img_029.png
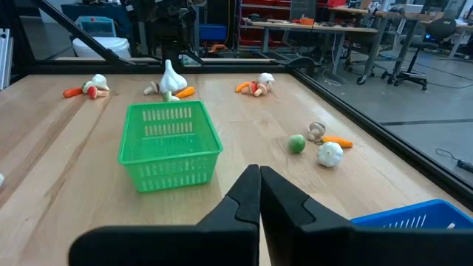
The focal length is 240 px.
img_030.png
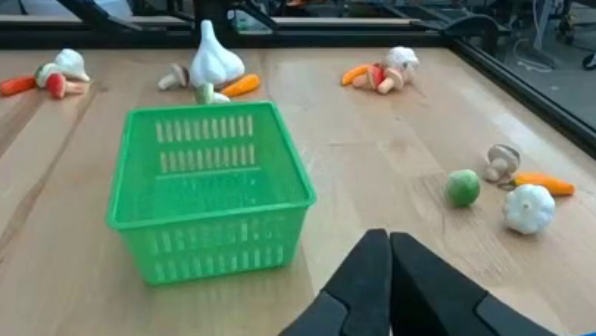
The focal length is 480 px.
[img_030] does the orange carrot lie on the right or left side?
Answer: right
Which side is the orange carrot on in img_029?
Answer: right
